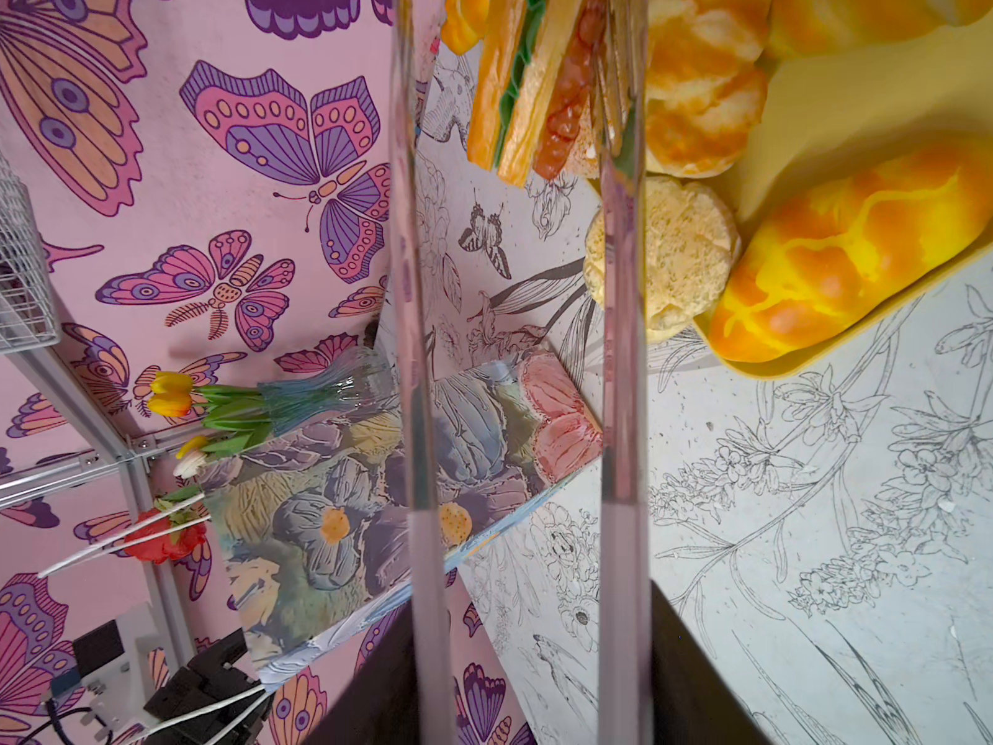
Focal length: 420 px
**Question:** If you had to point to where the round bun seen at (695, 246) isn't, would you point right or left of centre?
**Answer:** left

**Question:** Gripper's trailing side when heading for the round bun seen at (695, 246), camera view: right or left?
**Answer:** left

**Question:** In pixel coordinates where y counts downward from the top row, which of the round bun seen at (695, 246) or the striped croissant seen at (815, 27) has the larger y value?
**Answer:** the round bun

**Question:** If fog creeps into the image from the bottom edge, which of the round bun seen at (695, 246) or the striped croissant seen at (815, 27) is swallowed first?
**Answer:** the round bun

